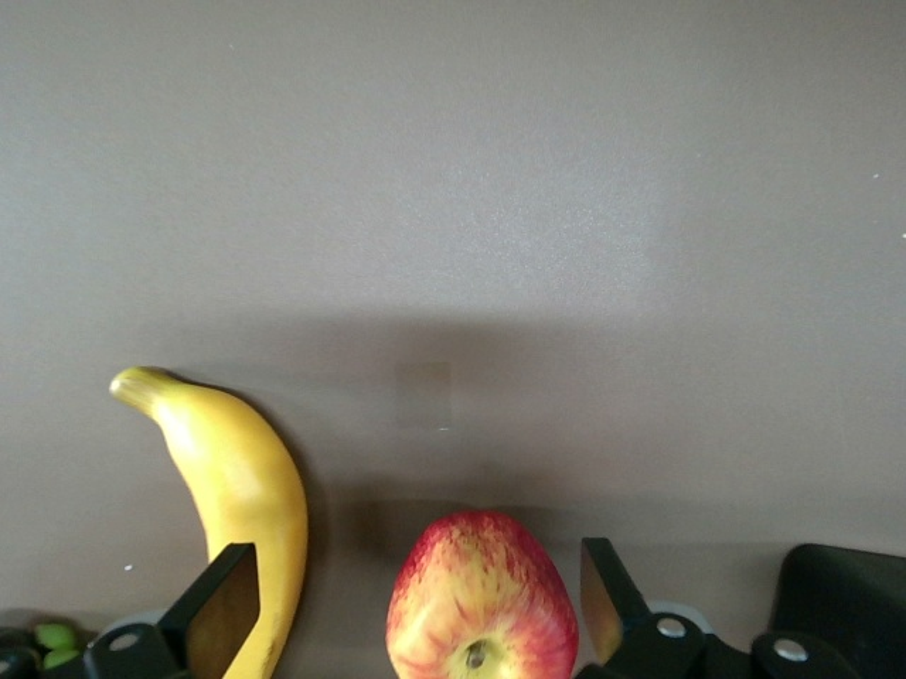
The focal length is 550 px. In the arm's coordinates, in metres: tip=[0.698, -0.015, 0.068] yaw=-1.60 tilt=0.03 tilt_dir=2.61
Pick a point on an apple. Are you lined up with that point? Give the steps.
Apple: at (479, 601)
Going straight down, the gripper lands at: (436, 466)
Offset right in the image ~ 0.017 m
Offset up in the image ~ -0.028 m
Image right, in the arm's axes = (cos(yaw), sin(yaw)) = (cos(-1.60), sin(-1.60)) = (-0.029, -1.000)
Image up, in the arm's axes = (-sin(yaw), cos(yaw)) = (1.000, -0.029)
Move = offset right * image right + offset up * image up = 0.017 * (-0.029, -1.000) + (-0.028) * (1.000, -0.029) = (-0.028, -0.016) m
Goal = tip + move = (0.698, -0.015) + (-0.028, -0.016) = (0.670, -0.031) m
Distance to move = sqrt((-0.028)**2 + (-0.016)**2) = 0.032 m
Lined up (within 0.02 m)? 0.032 >= 0.02, so no
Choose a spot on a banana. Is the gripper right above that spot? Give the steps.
Banana: at (234, 463)
Going straight down, the gripper lands at: (436, 466)
Offset right in the image ~ -0.076 m
Offset up in the image ~ 0.013 m
Image right, in the arm's axes = (cos(yaw), sin(yaw)) = (cos(-1.60), sin(-1.60)) = (-0.029, -1.000)
Image up, in the arm's axes = (-sin(yaw), cos(yaw)) = (1.000, -0.029)
Move = offset right * image right + offset up * image up = -0.076 * (-0.029, -1.000) + 0.013 * (1.000, -0.029) = (0.015, 0.076) m
Goal = tip + move = (0.698, -0.015) + (0.015, 0.076) = (0.713, 0.061) m
Distance to move = sqrt(0.015**2 + 0.076**2) = 0.077 m
Lined up (within 0.02 m)? 0.077 >= 0.02, so no
